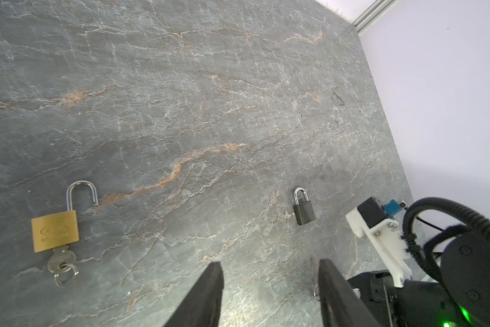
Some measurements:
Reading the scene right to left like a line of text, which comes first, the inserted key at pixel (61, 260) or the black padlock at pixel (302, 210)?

the black padlock

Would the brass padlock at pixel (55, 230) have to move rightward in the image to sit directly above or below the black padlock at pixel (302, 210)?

yes

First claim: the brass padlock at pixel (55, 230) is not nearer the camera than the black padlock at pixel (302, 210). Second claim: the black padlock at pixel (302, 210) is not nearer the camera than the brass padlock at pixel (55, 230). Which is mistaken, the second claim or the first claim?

the first claim

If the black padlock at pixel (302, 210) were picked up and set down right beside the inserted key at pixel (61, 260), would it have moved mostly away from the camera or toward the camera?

toward the camera

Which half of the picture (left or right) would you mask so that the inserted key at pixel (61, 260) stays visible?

right

